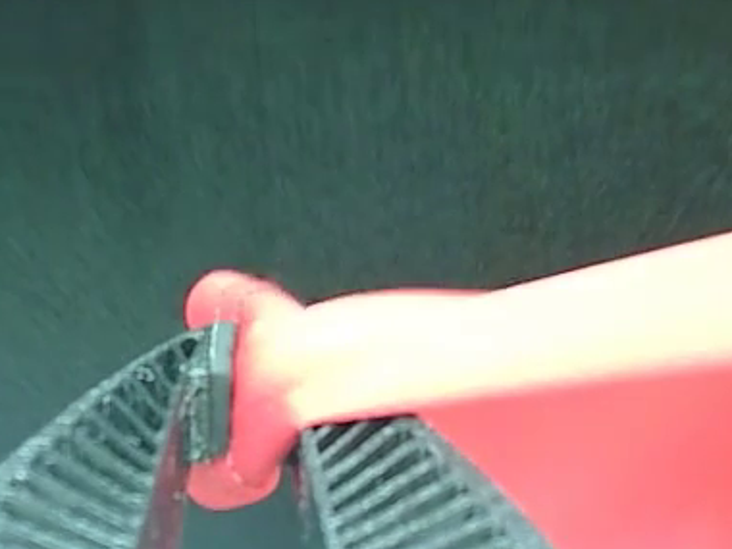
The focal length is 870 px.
The distance from the camera to point (153, 178) is 24.0 cm.
In this image, the depth of point (721, 210) is roughly 22.9 cm.
The estimated depth of point (469, 187) from the camera is 23.4 cm.
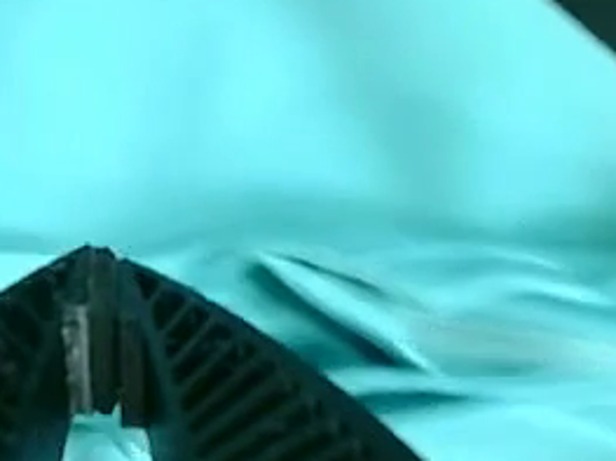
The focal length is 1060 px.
The distance from the camera to point (181, 356) is 11.0 cm.
In this image, the depth of point (3, 324) is roughly 11.2 cm.
The estimated depth of point (293, 427) from the camera is 10.1 cm.
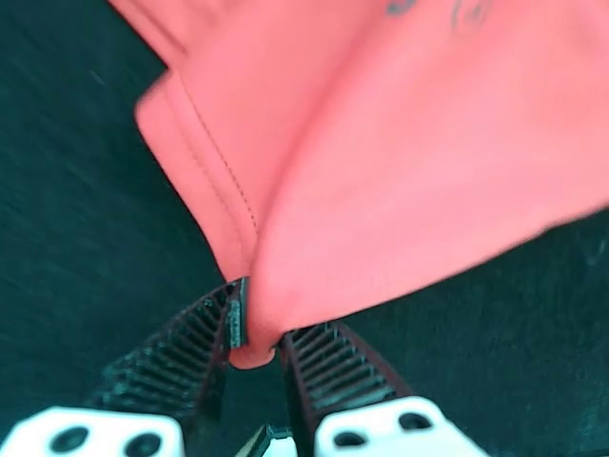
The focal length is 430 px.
The distance from the camera to point (128, 381) is 8.4 cm.
In this image, the depth of point (115, 29) is roughly 13.4 cm.
The estimated depth of point (594, 293) from the camera is 16.6 cm.
